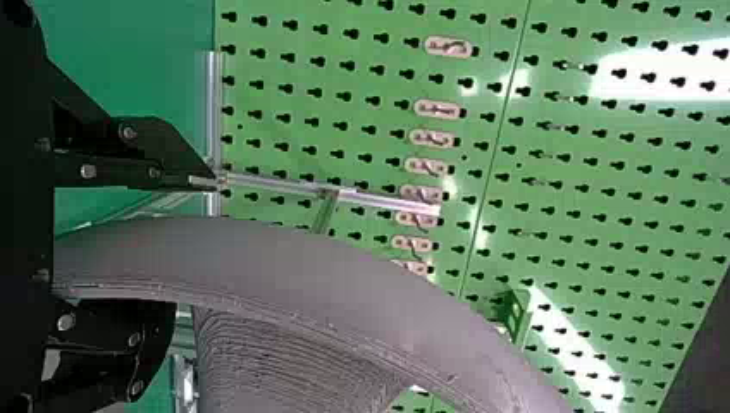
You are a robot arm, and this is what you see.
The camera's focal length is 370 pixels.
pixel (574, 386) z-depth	797 mm
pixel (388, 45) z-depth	602 mm
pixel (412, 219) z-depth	692 mm
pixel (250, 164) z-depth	666 mm
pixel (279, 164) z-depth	665 mm
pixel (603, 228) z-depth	689 mm
